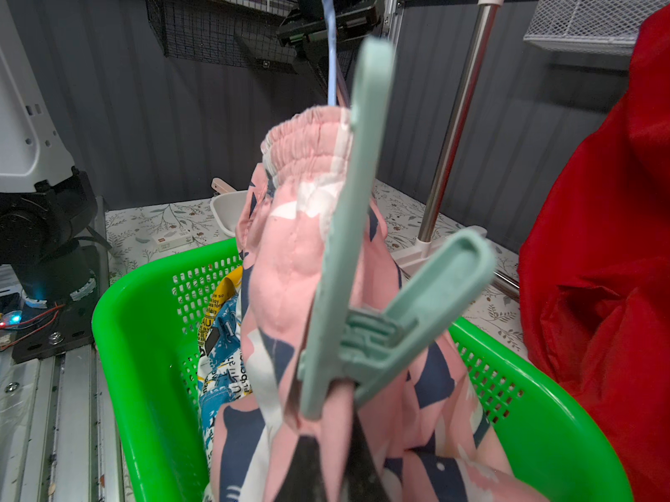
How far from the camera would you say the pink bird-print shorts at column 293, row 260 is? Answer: 8.6 cm
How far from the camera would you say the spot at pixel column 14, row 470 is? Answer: 21.8 cm
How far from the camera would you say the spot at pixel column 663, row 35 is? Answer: 27.8 cm
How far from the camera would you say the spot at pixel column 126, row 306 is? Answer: 25.1 cm
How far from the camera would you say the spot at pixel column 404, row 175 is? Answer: 85.9 cm
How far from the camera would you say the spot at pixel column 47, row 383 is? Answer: 27.5 cm
